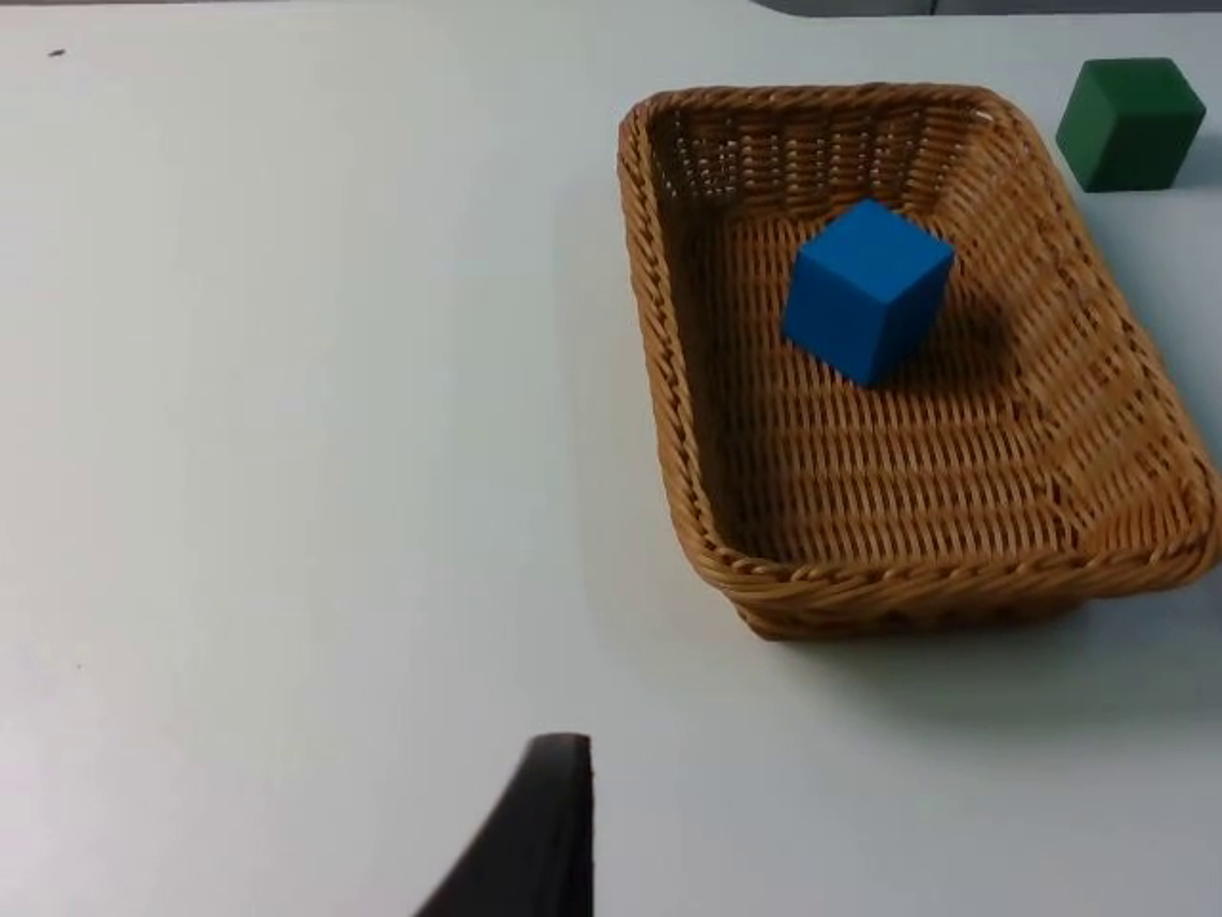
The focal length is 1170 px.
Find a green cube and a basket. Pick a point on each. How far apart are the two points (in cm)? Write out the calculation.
Green cube: pixel (1131, 125), depth ≈ 61.6 cm
Basket: pixel (900, 363), depth ≈ 54.4 cm
Gap in the image plane ≈ 18.9 cm
Depth gap = 61.6 − 54.4 = 7.2 cm
Straight-line distance = √(gap in the image plane² + depth gap²) = √(18.9² + 7.2²) = 20.2 cm
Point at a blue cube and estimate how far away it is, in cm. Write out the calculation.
Position in the image: (865, 291)
Opposite edges: (821, 361), (906, 218)
Size in the image = √((906 − 821)² + (361 − 218)²) = 166 px
Real size ≈ 7.3 cm
Depth = focal length × real size / size in the image = 1170 × 7.3 / 166 = 51.5 cm
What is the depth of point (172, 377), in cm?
54.4
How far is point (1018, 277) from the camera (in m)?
0.547
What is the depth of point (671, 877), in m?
0.404
